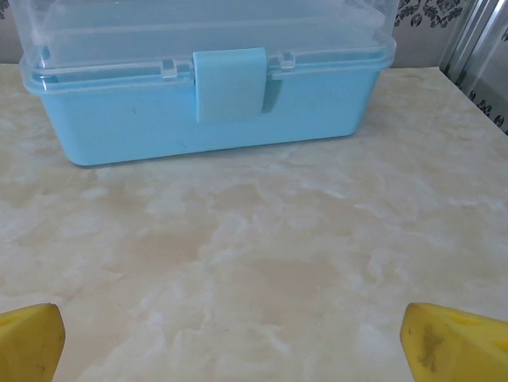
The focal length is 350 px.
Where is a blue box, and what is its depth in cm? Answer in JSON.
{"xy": [205, 109], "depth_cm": 23.9}
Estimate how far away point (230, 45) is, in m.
0.223
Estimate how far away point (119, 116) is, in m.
0.238
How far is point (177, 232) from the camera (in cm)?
22.5
